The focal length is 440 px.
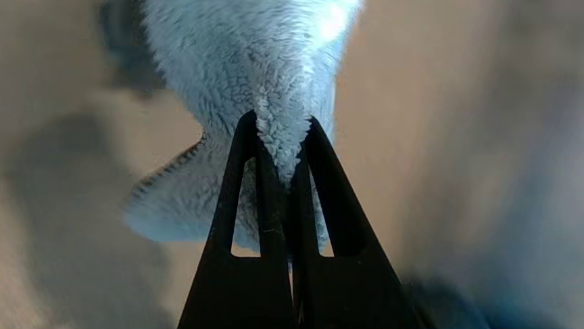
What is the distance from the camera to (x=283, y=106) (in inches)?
4.64

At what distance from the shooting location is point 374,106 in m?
0.392

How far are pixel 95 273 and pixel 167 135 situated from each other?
157 mm

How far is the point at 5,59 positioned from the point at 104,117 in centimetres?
7.3

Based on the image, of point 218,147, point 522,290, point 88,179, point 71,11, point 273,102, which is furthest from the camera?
point 522,290

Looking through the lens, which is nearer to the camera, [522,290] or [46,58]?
[46,58]

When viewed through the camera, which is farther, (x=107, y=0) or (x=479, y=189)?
(x=479, y=189)

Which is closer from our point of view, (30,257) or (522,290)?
(30,257)

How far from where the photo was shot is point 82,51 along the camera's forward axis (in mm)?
268

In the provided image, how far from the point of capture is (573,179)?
525 millimetres

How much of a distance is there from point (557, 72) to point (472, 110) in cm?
7.8

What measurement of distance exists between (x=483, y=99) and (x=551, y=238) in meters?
0.258

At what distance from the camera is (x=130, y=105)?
0.303 m

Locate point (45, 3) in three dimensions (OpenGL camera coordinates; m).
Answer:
(-0.147, 0.096, -0.243)

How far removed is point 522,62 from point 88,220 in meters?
0.405

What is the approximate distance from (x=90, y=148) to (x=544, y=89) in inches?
16.26

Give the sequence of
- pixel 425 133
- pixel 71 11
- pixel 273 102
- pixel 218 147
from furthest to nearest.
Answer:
pixel 425 133, pixel 71 11, pixel 218 147, pixel 273 102

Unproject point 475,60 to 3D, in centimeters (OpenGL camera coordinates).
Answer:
(16.0, 9.2, -40.1)

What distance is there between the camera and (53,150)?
30.1 cm

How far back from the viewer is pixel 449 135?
0.448 m

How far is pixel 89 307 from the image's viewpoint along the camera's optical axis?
0.408 m

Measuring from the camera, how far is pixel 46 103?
27.9 centimetres

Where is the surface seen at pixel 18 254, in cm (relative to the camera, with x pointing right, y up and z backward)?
(-22.6, -7.5, -34.3)
